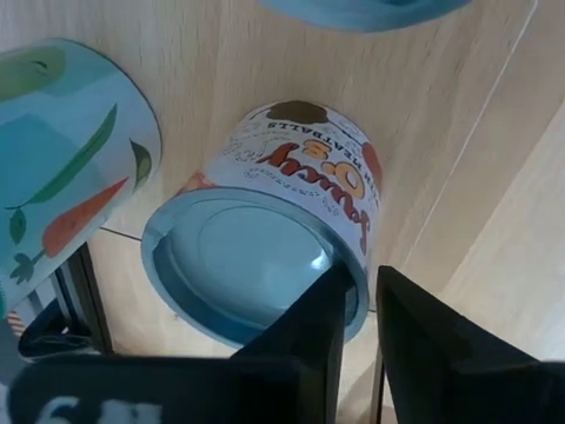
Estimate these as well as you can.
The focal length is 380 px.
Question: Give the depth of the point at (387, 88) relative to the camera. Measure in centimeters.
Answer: approximately 12.1 cm

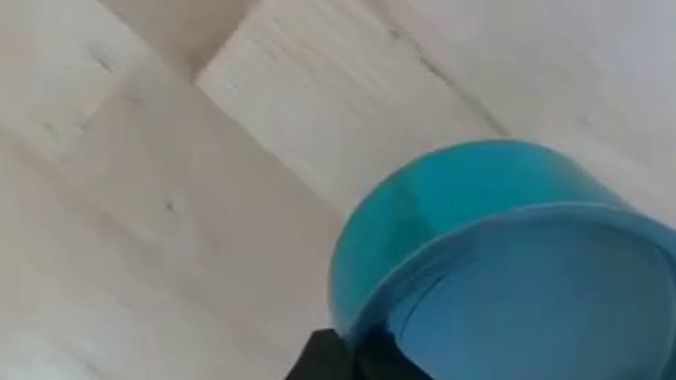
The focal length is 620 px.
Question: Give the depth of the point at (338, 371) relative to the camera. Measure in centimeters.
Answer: approximately 8.1 cm

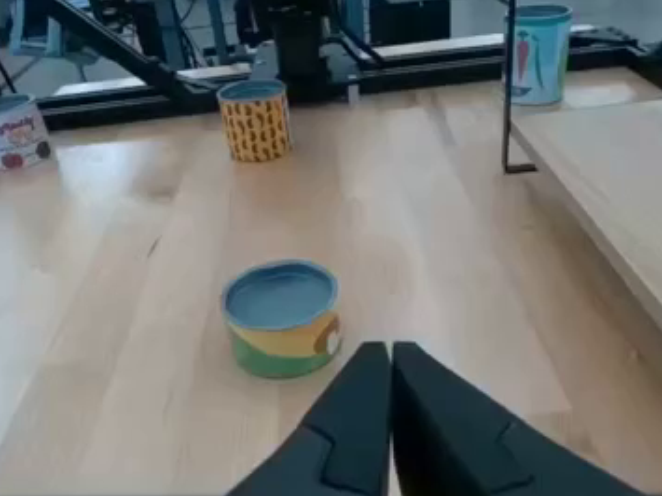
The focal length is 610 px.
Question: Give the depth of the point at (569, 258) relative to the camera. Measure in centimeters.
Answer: approximately 38.0 cm

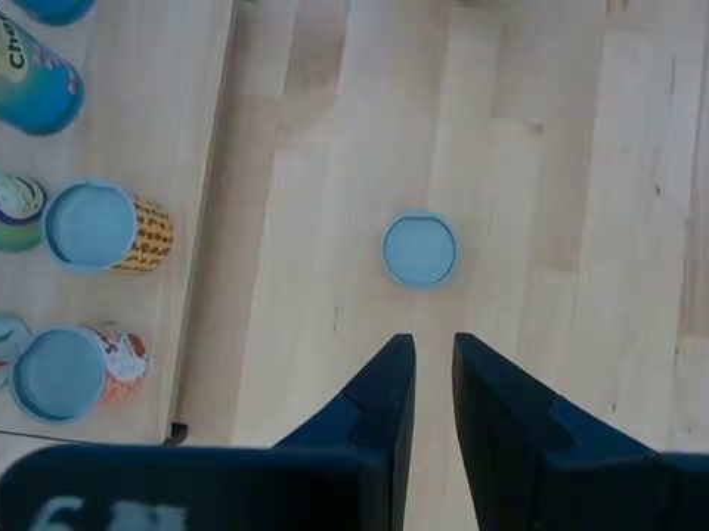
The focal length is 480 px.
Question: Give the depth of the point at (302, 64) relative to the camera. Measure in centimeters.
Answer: approximately 43.7 cm

